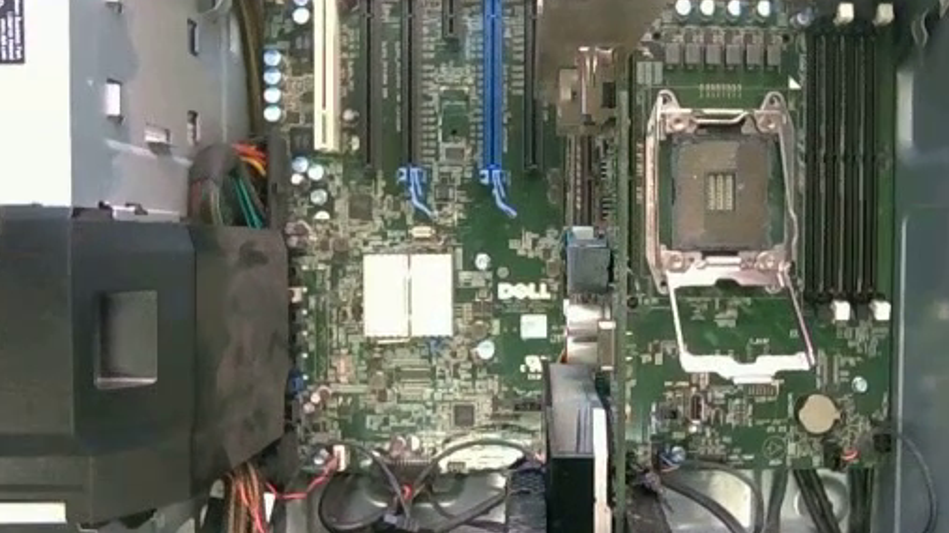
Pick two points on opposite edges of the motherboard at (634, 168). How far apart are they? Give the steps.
True size ~ 30.2 cm
Opposite edges: (292, 168), (890, 168)
Size in the image = 890 - 292 = 598 px
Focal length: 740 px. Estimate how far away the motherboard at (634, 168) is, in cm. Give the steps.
Distance = focal length * true size / size in the image = 740 * 30.2 / 598 = 37.4 cm
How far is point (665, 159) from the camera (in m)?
0.373
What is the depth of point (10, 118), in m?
0.224
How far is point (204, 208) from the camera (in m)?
0.301
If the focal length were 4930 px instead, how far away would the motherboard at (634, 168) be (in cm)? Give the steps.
Distance = focal length * true size / size in the image = 4930 * 30.2 / 598 = 249.0 cm
